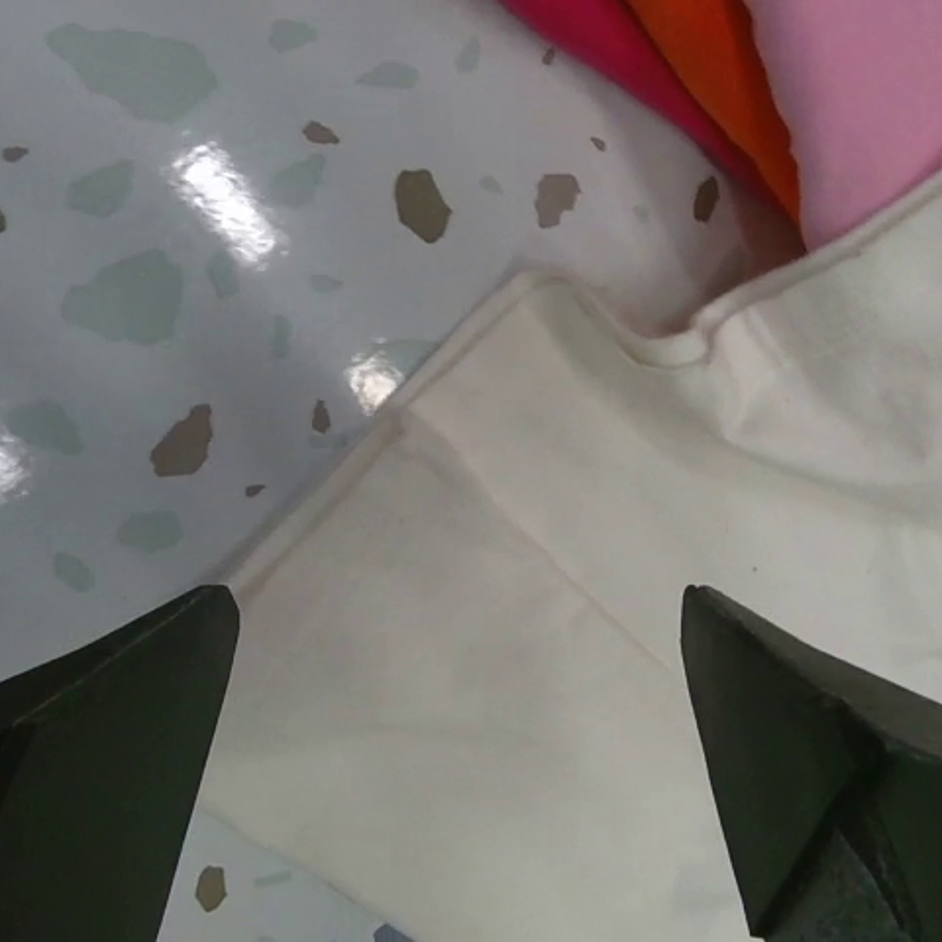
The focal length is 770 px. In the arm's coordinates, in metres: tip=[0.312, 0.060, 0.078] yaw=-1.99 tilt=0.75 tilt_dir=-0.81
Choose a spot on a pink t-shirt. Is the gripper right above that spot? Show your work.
Pink t-shirt: pixel (888, 87)
Where the gripper would land: (381, 529)
Offset right in the picture ≈ 0.096 m
Offset up in the picture ≈ 0.105 m
Picture right, in the arm's axes = (cos(yaw), sin(yaw)) = (cos(-1.99), sin(-1.99)) = (-0.407, -0.913)
Picture up, in the arm's axes = (-sin(yaw), cos(yaw)) = (0.913, -0.407)
Move = offset right * picture right + offset up * picture up = 0.096 * (-0.407, -0.913) + 0.105 * (0.913, -0.407) = (0.057, -0.130) m
New position = tip + move = (0.312, 0.060) + (0.057, -0.130) = (0.369, -0.070) m
Distance to move = sqrt(0.057^2 + (-0.130)^2) = 0.142 m
Lined up (within 0.02 m)? 0.142 >= 0.02, so no
